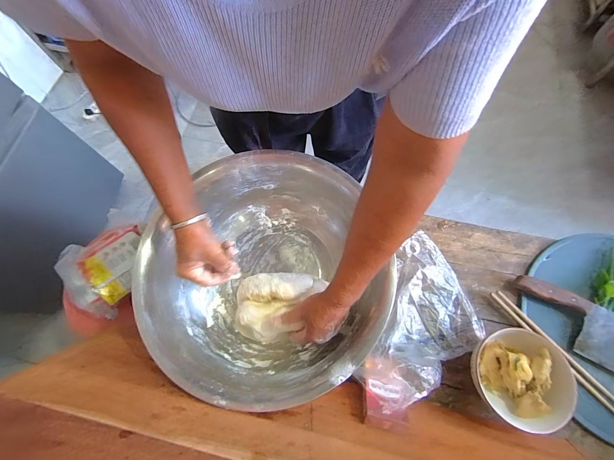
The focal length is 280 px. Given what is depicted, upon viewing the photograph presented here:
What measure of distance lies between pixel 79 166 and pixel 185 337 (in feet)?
3.816

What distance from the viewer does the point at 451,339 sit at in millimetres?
508

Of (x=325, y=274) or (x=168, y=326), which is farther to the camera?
(x=325, y=274)

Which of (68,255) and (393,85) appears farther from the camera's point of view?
(68,255)

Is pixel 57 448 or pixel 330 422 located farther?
pixel 330 422

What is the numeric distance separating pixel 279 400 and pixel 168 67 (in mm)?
397

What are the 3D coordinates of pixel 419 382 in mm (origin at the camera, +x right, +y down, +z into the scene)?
(170, 231, 430)

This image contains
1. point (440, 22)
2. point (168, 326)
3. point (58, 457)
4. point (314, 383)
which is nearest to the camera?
point (440, 22)

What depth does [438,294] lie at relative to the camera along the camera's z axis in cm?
52.9

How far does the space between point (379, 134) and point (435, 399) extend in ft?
1.481

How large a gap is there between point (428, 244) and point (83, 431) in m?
0.577

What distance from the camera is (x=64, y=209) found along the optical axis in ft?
3.797

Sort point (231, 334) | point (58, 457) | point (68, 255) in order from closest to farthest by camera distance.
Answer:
point (58, 457) → point (231, 334) → point (68, 255)

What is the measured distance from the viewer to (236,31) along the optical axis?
212 mm

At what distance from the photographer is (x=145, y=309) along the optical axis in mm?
422

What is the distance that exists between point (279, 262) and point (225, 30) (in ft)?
1.356

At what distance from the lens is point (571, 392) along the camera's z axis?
0.413 metres

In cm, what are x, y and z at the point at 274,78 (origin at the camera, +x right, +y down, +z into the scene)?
(-2.9, -13.4, 25.1)

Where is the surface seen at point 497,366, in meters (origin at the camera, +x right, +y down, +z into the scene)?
(0.304, 0.217, 0.453)

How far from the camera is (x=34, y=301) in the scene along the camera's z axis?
3.368 ft

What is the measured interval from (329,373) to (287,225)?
11.70 inches

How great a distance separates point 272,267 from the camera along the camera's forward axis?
0.563 m

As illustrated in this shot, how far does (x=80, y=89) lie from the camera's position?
61.05 inches
